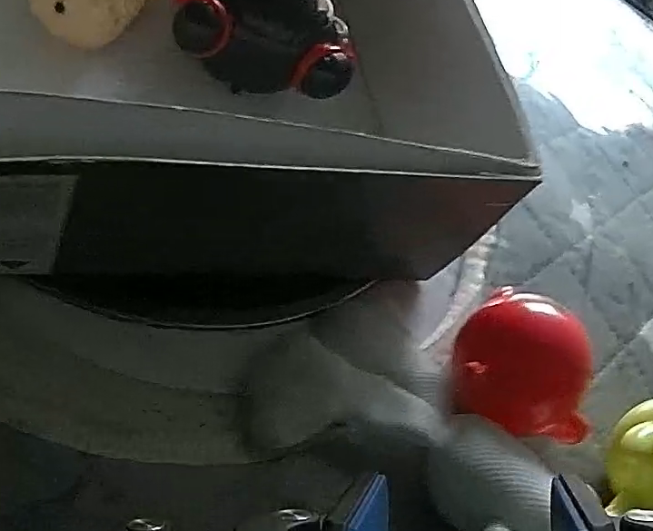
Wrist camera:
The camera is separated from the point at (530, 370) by 20.5 centimetres.
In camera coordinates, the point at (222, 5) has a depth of 22.2 centimetres.
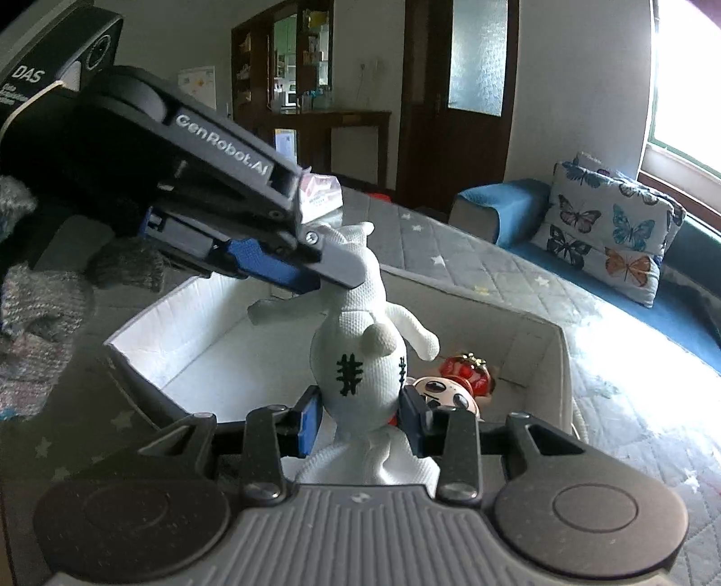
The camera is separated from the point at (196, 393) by 24.4 centimetres.
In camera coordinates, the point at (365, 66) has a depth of 221.0 centimetres.
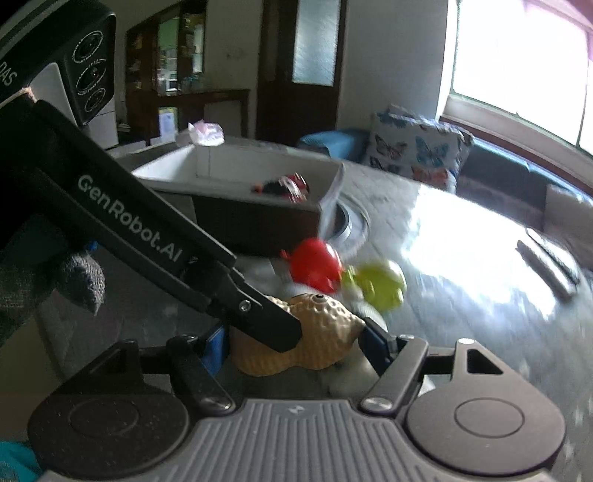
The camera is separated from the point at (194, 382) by 6.4 centimetres.
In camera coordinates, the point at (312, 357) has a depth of 11.5 centimetres.
